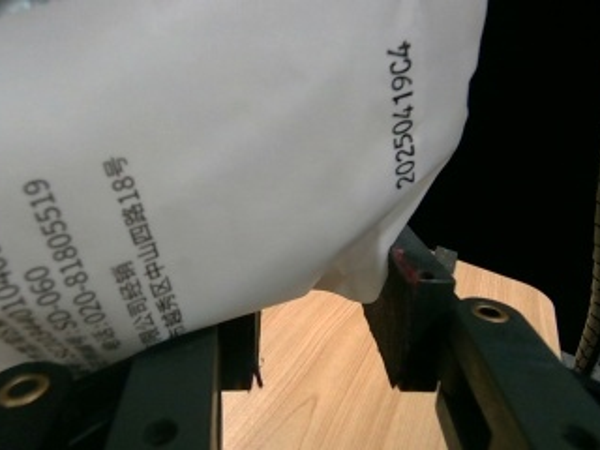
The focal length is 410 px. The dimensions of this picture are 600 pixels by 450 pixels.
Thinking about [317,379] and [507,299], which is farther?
[507,299]

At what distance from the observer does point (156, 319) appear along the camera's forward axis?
6.1 cm

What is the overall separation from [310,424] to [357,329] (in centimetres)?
8.8

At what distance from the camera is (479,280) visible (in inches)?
14.75

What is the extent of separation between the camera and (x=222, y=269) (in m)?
0.062

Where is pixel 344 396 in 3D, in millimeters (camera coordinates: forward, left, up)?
(233, -25, -98)

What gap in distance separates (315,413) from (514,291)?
0.236 metres

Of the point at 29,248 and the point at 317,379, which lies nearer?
the point at 29,248

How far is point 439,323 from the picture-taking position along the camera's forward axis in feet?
0.249

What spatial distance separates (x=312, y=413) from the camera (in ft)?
0.718

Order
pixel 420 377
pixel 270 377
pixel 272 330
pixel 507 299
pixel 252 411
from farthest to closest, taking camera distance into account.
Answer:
pixel 507 299, pixel 272 330, pixel 270 377, pixel 252 411, pixel 420 377

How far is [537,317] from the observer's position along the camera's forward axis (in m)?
0.338

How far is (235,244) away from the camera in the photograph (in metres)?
0.061

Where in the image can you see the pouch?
(156, 141)

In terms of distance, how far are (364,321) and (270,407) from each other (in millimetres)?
103

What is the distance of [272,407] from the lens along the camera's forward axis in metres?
0.217

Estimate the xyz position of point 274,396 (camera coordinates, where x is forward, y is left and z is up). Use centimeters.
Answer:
(22.4, 1.4, -9.5)
